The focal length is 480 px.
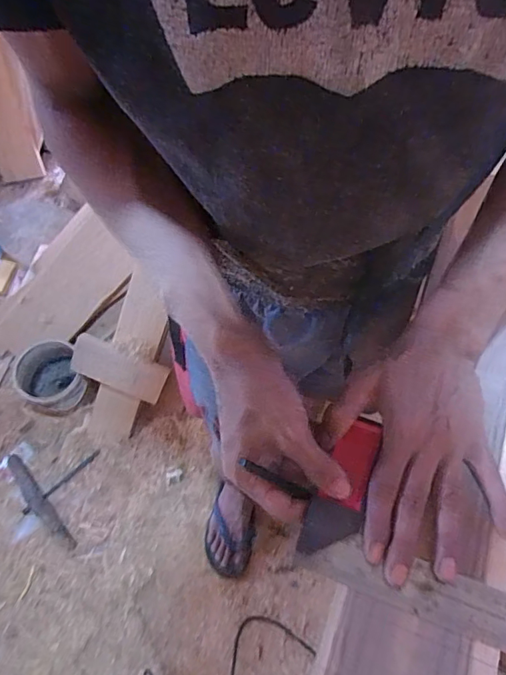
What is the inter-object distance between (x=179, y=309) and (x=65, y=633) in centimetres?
109.3

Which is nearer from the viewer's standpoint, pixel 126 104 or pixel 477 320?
pixel 126 104

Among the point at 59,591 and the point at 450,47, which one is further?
the point at 59,591

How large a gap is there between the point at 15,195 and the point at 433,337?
186.4 cm

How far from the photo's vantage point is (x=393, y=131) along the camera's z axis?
10.47 inches

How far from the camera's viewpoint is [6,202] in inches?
72.52

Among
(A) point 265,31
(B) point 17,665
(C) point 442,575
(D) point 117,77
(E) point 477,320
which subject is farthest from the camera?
(B) point 17,665

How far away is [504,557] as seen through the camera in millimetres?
349

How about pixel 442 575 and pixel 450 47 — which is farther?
pixel 442 575

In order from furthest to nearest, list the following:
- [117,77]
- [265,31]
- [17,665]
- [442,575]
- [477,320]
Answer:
[17,665]
[477,320]
[442,575]
[117,77]
[265,31]

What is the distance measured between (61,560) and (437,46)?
4.321ft

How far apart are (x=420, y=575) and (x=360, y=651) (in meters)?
0.068

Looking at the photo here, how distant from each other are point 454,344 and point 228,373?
188 mm

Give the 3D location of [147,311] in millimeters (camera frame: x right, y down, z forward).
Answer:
(-270, -64, 1245)

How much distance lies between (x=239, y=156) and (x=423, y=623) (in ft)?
1.099

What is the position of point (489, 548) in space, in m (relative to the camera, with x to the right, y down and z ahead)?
(0.175, 0.157, 0.354)

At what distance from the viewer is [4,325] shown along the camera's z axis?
142.9cm

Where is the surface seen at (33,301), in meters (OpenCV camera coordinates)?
(-0.629, -0.100, 1.403)

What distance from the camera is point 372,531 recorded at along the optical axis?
35.8 centimetres

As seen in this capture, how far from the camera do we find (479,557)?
1.155 ft

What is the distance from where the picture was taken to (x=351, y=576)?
349 millimetres

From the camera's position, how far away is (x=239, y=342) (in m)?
0.365

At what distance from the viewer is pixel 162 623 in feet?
3.747
